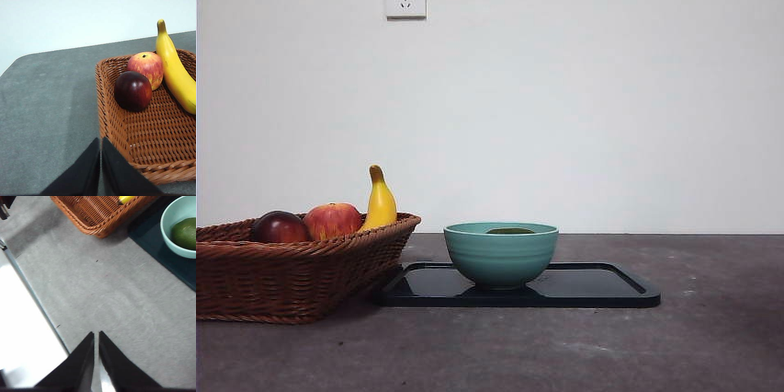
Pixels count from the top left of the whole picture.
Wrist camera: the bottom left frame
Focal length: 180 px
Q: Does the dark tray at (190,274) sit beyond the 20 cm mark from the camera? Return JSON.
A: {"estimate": true}
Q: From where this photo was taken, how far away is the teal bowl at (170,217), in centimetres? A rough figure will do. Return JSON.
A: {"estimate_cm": 34}
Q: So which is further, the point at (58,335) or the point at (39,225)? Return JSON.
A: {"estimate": "point at (39,225)"}
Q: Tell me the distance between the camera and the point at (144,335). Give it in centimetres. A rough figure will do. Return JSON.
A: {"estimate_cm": 32}
